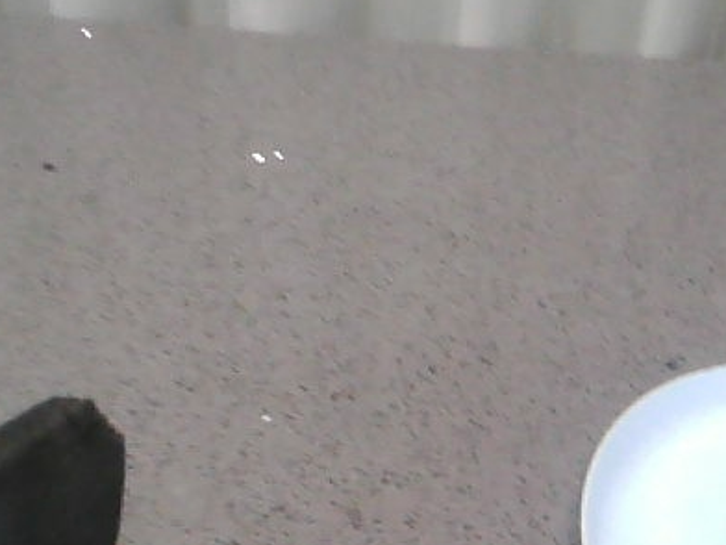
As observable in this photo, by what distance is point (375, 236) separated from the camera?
47.1 cm

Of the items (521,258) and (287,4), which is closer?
(521,258)

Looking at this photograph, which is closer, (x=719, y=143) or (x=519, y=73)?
(x=719, y=143)

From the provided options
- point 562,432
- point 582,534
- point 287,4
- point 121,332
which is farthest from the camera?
point 287,4

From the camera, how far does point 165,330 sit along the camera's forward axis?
0.416m

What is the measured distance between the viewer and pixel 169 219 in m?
0.485

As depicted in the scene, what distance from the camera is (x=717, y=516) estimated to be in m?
0.330

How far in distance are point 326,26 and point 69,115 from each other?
0.208m

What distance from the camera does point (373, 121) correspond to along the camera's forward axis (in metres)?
0.571

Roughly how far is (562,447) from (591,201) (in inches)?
7.22

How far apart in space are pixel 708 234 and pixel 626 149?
9.3 centimetres

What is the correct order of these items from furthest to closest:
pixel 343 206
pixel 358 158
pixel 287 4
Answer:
1. pixel 287 4
2. pixel 358 158
3. pixel 343 206

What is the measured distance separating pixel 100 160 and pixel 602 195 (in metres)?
0.284

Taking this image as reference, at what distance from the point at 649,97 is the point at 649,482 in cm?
33.8

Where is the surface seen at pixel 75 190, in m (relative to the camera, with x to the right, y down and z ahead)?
(-0.154, -0.044, 0.508)

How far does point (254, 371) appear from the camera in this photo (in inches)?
15.51

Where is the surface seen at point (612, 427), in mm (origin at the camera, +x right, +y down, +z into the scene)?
(94, 59, 338)

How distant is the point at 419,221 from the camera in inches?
18.96

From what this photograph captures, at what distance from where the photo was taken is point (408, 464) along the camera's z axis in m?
0.352

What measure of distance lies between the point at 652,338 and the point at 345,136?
0.773 feet

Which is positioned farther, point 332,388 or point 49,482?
point 332,388

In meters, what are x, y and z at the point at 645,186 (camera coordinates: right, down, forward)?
(0.162, -0.049, 0.508)

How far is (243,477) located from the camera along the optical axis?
1.146 feet
